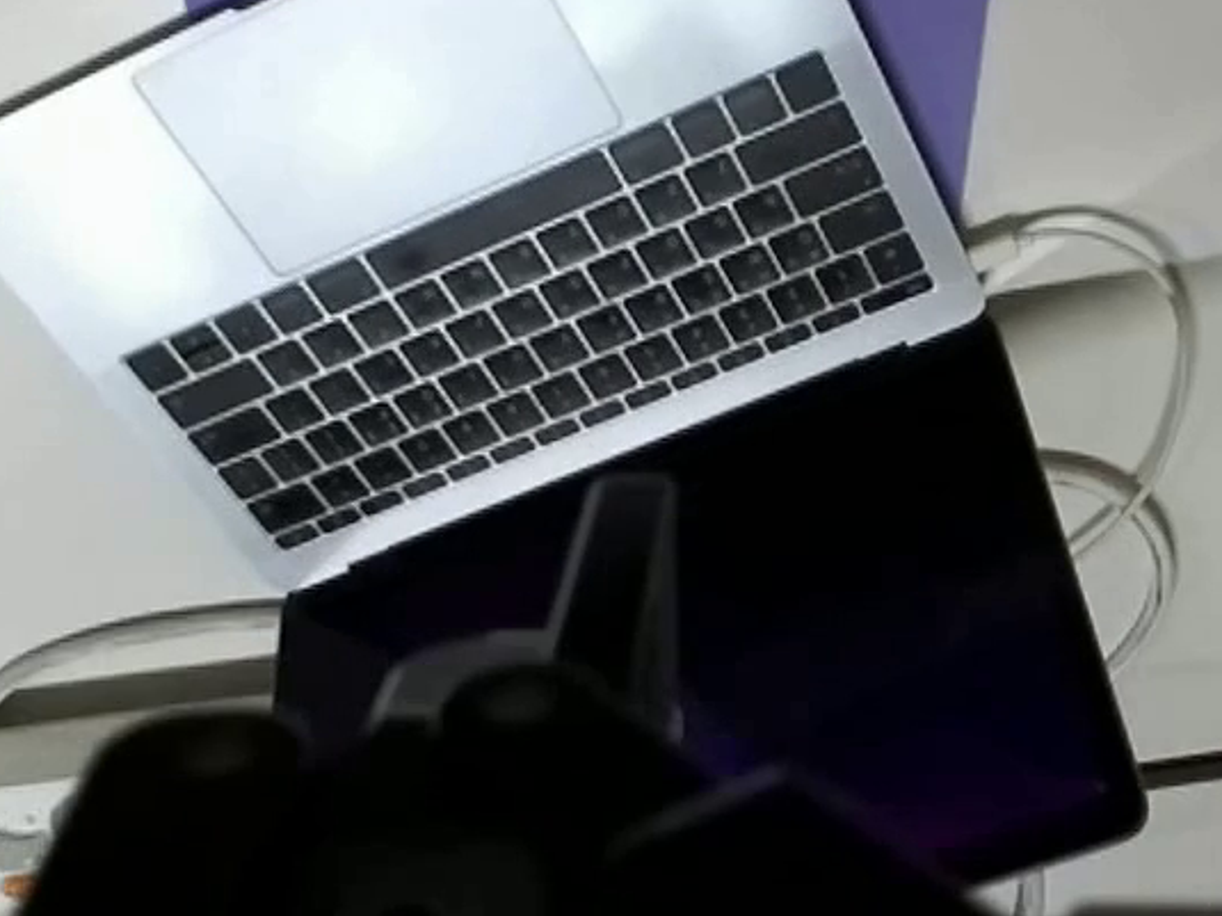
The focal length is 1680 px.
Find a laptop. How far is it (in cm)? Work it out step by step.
Location: (478, 209)
Endpoints: (99, 392), (861, 37)
Size in pixels = √((861 − 99)² + (392 − 37)²) = 841 px
Real size ≈ 30.5 cm
Depth = focal length × real size / size in pixels = 1680 × 30.5 / 841 = 60.9 cm
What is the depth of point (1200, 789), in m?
0.78
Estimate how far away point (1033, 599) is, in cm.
52.7
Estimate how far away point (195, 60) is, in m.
0.54
